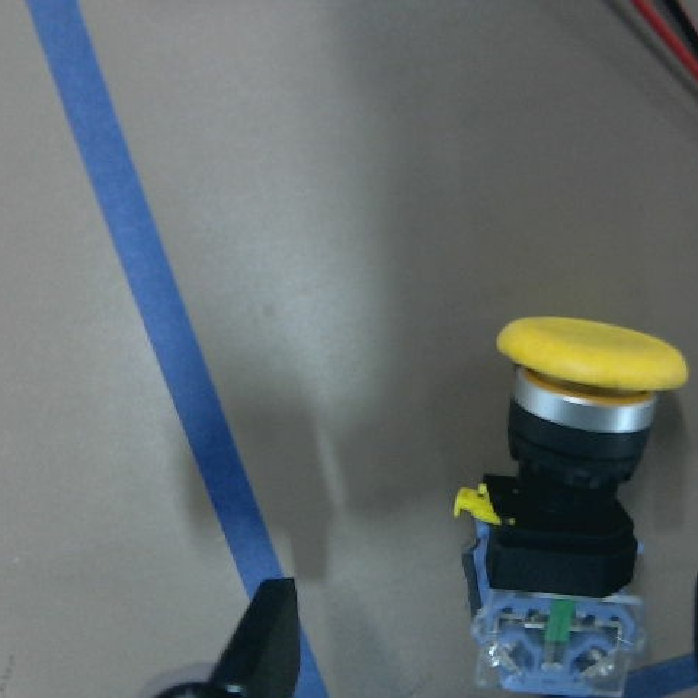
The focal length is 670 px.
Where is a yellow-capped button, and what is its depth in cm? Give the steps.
Location: (572, 349)
Edge pixels: (497, 339), (687, 368)
Size in pixels = sqrt((687 - 497)**2 + (368 - 339)**2) = 192 px
Physical size ~ 3.8 cm
Distance = focal length * physical size / size in pixels = 670 * 3.8 / 192 = 13.3 cm
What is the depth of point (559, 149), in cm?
15.2
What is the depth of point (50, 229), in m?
0.148
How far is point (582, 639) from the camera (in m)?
0.143
